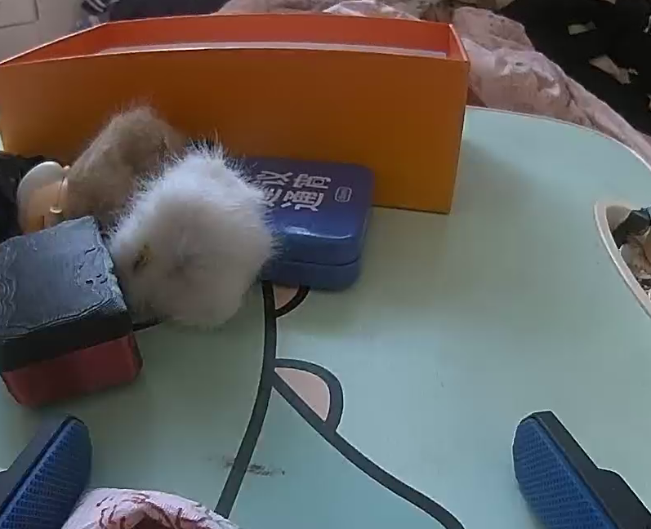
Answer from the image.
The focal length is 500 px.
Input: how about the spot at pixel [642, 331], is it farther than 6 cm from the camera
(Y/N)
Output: Y
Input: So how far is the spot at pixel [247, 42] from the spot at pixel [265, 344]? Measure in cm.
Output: 23 cm
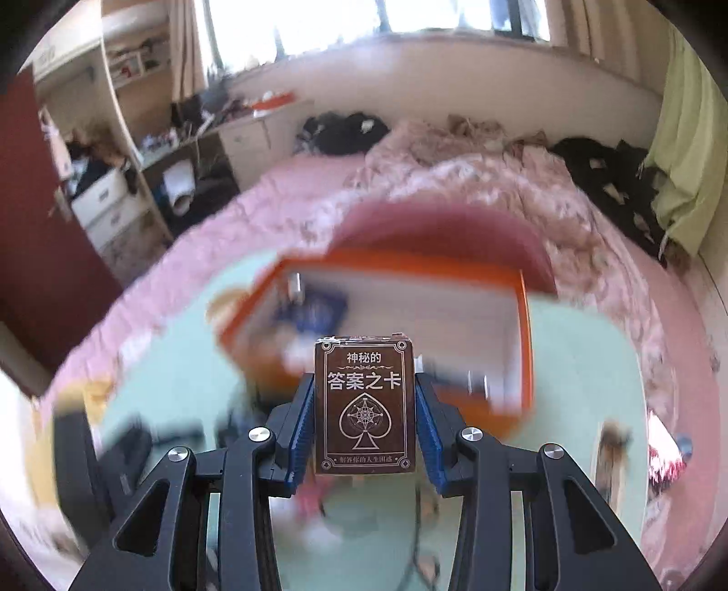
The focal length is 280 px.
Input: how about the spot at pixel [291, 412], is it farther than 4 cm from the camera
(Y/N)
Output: Y
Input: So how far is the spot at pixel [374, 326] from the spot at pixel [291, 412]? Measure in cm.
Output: 20 cm
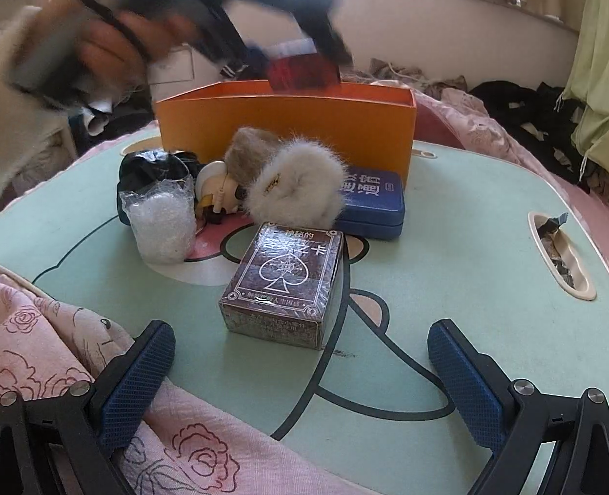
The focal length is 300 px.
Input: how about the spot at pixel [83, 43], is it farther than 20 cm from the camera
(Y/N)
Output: N
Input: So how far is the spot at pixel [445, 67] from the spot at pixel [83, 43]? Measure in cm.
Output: 144 cm
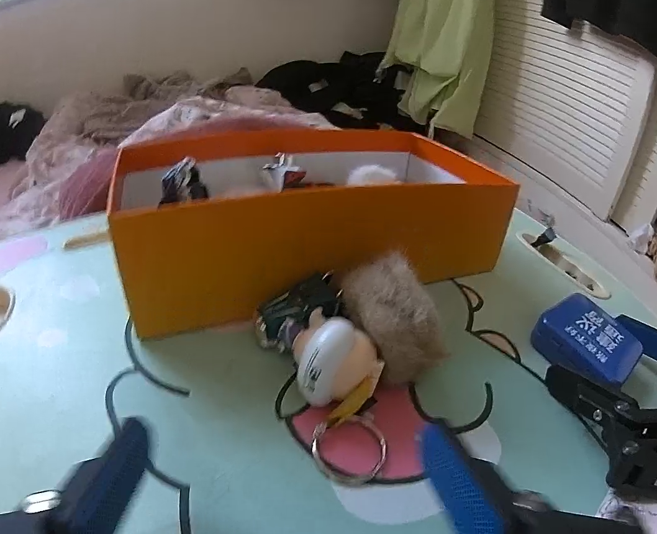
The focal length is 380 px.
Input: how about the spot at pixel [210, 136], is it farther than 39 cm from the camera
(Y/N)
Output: N
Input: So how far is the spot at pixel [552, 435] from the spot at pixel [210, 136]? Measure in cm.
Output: 28 cm
